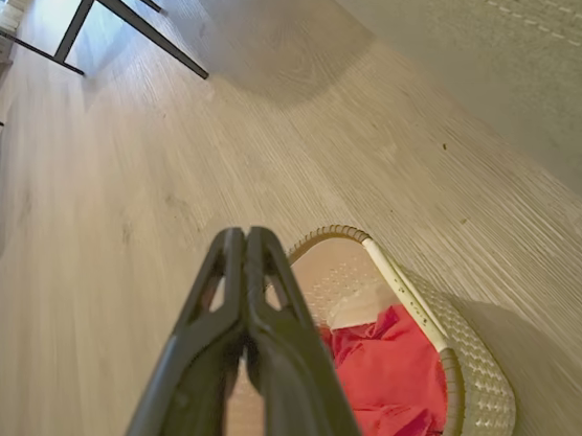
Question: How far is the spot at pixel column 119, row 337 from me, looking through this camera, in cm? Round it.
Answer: About 102 cm from the camera.

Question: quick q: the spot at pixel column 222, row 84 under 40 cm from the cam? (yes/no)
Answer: no

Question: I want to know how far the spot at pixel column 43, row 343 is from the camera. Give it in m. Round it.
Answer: Around 1.29 m.

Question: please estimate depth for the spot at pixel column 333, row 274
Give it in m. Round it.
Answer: Roughly 0.53 m.

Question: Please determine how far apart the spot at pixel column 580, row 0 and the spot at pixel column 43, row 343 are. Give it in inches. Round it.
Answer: Estimated: 55 in.

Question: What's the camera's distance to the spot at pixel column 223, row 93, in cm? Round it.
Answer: Its depth is about 100 cm.

